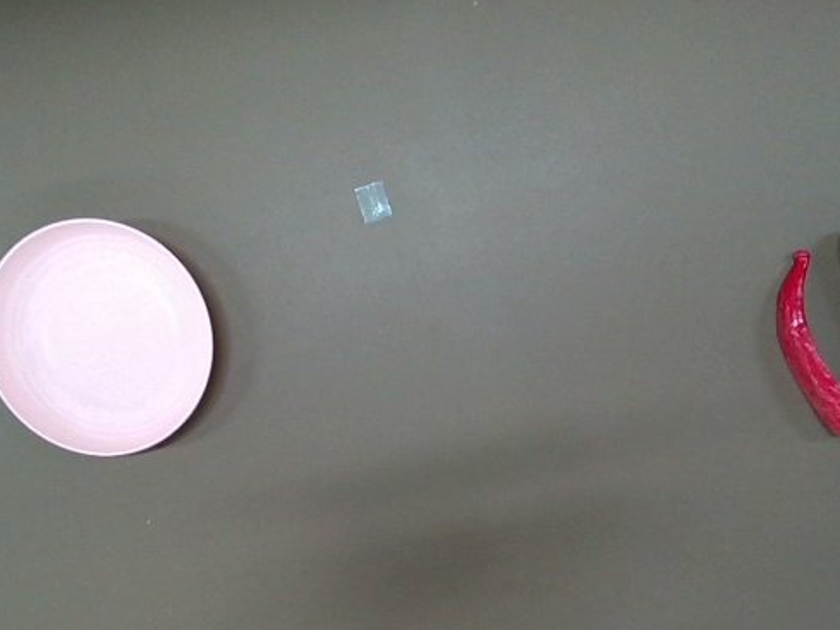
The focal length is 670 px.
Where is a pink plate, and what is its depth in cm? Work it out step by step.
Location: (95, 327)
Edge pixels: (9, 251), (182, 423)
Size in the image = √((182 - 9)² + (423 - 251)²) = 244 px
Actual size ≈ 20.0 cm
Distance from the camera = focal length × actual size / size in the image = 670 × 20.0 / 244 = 54.9 cm
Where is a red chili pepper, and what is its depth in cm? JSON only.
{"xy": [835, 404], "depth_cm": 54.8}
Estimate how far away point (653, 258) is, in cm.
55.2
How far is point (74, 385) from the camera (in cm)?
57.7
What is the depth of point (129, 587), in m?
0.61
